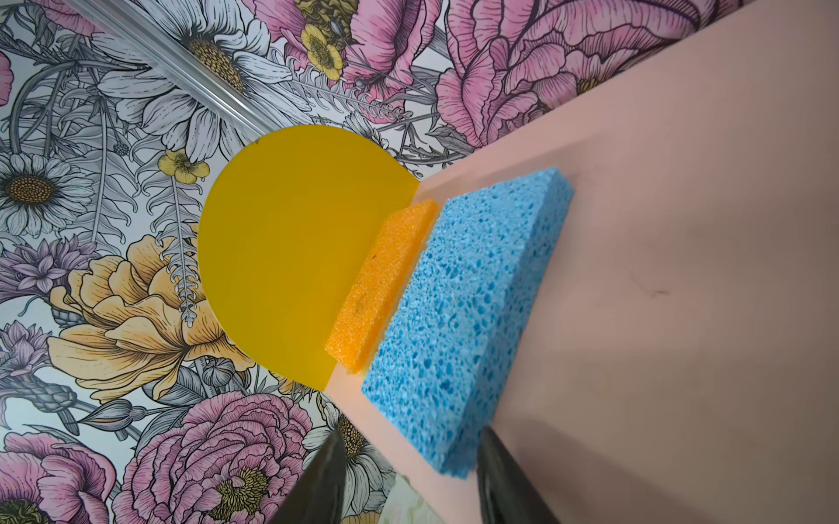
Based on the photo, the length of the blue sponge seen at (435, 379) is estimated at 11.7 centimeters.
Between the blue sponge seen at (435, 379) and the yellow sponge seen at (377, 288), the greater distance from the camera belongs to the yellow sponge.
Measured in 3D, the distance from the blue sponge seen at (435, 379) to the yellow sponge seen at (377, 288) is 9.1 centimeters.
